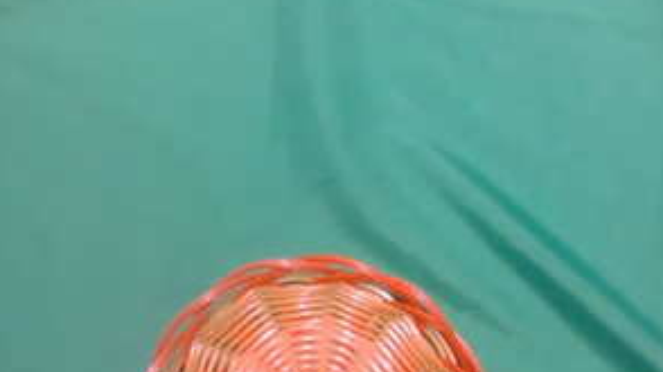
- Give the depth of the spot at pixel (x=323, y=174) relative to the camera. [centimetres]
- 43 centimetres
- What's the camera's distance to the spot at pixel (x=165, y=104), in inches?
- 17 inches
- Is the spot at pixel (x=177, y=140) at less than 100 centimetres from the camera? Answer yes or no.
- Yes
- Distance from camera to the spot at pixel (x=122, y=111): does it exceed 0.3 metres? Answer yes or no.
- Yes
